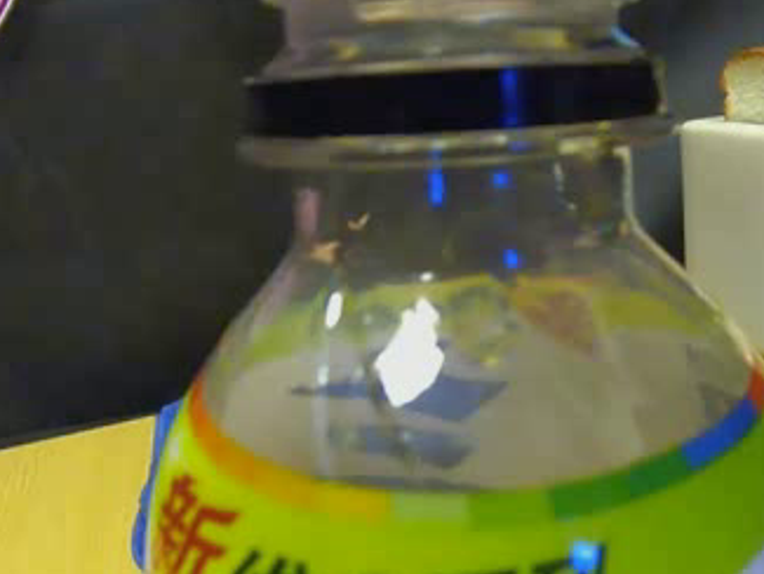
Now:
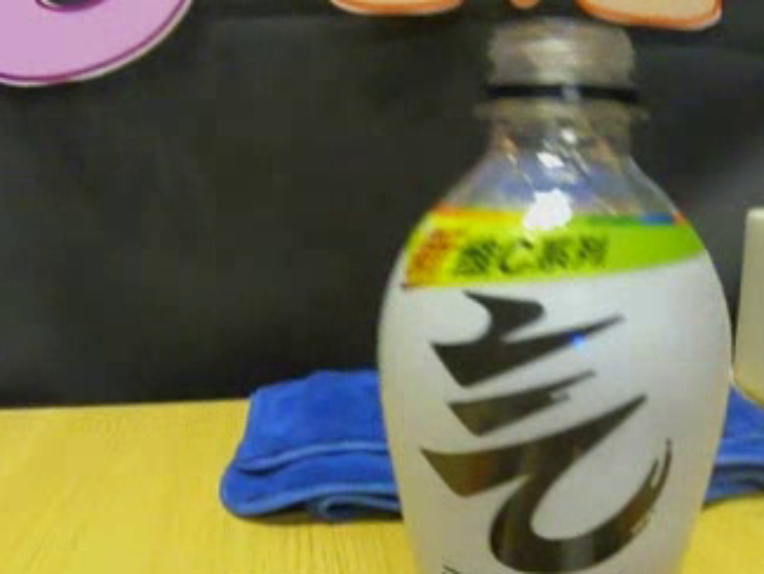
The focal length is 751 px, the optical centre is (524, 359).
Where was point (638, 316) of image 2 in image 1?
moved
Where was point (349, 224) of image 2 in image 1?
[236, 200]
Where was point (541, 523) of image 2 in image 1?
moved
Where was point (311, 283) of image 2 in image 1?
[208, 270]
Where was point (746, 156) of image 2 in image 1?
[670, 60]
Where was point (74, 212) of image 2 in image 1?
out of view
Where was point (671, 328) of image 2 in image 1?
moved
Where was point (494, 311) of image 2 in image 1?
moved
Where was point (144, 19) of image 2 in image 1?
out of view
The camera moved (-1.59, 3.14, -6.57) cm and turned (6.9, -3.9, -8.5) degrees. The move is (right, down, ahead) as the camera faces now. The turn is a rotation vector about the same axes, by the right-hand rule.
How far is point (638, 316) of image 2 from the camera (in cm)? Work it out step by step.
Same point in image 1: it moved, so can't triangulate
Depth by eye ≈ 10.5 cm
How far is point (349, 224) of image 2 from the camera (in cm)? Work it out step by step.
Same point in image 1: (236, 200)
Lens distortion: too large to triangulate
Depth by eye ≈ 68.7 cm
